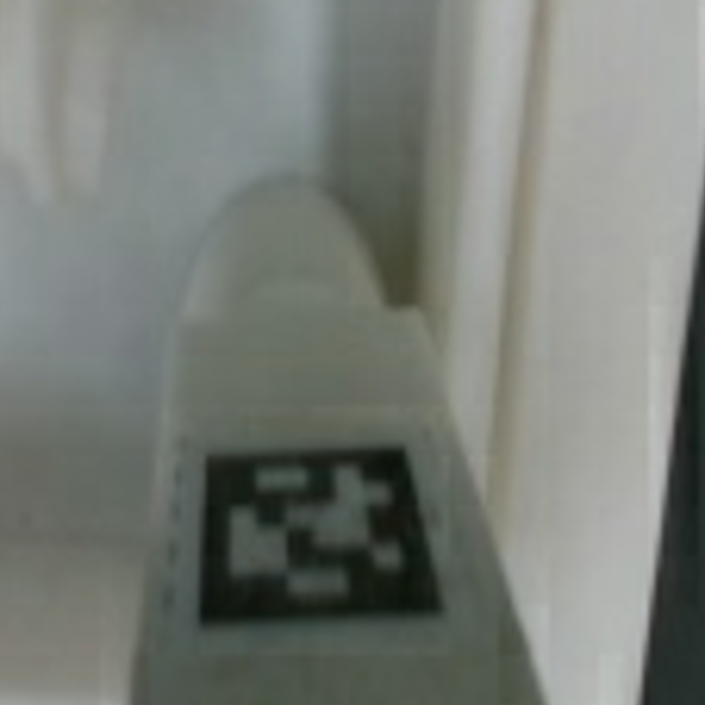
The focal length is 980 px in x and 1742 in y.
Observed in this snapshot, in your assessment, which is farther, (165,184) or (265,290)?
(165,184)

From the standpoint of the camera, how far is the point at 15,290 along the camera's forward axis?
0.150m

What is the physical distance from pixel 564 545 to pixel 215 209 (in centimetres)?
5.9

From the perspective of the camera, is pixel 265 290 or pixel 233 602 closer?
pixel 233 602

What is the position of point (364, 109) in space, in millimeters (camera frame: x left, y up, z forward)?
(-2, 21, 151)

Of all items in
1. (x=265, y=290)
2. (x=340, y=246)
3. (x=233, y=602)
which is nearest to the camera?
(x=233, y=602)

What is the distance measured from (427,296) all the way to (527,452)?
0.022m

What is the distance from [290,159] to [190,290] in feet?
0.063

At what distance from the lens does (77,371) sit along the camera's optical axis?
0.503 ft

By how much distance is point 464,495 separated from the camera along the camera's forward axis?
0.292ft

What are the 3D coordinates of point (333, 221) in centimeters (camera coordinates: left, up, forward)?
(0.3, 1.1, 14.4)

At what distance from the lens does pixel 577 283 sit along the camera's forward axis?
0.428 feet

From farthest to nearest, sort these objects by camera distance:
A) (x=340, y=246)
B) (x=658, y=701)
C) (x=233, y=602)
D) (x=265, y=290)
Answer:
1. (x=658, y=701)
2. (x=340, y=246)
3. (x=265, y=290)
4. (x=233, y=602)

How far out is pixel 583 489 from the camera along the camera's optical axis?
5.38 inches

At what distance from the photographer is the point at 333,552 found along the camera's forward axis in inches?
3.26

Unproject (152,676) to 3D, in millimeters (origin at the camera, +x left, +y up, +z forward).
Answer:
(15, -14, 72)

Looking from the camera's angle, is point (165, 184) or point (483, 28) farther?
point (165, 184)

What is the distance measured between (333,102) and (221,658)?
0.275ft

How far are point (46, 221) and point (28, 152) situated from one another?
26 mm

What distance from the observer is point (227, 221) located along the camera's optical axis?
14.7 centimetres

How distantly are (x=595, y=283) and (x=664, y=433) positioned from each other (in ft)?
0.052

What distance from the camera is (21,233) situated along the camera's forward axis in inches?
5.84

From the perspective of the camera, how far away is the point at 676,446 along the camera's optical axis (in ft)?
0.557
